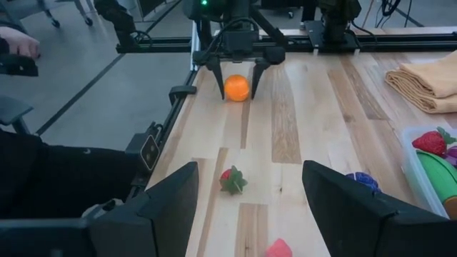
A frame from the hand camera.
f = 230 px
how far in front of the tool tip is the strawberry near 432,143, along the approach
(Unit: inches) around 7.5 in
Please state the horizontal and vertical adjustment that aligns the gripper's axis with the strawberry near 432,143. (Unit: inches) right: 10.4 in, then down: 2.7 in
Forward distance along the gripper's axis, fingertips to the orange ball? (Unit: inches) around 15.0 in
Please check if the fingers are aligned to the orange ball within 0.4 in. no
